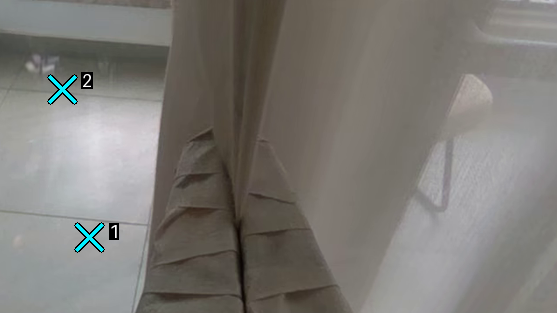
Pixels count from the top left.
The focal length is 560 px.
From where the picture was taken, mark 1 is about 1.4 meters away.
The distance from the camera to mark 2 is 1.9 meters.
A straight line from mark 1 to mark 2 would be 0.6 meters long.
